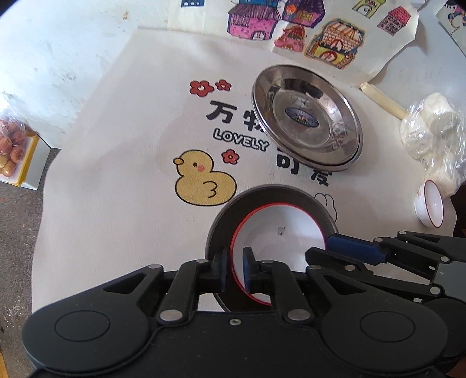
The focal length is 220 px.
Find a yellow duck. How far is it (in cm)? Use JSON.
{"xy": [199, 185], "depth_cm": 22.5}
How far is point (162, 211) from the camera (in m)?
0.209
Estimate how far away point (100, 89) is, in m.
0.225
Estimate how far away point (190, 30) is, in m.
0.279
